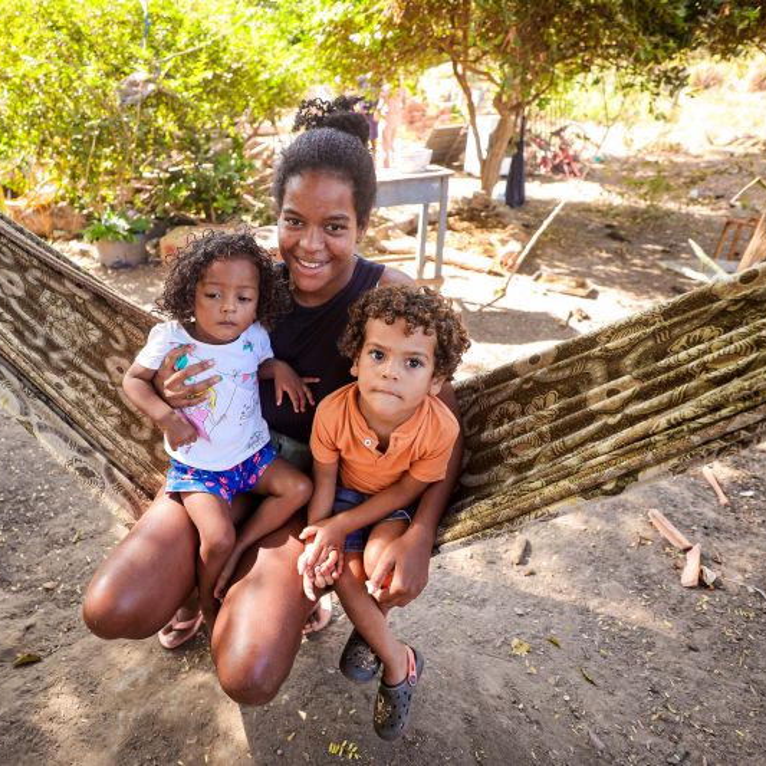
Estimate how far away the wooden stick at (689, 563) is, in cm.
197.5
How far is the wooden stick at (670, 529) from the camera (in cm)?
216.6
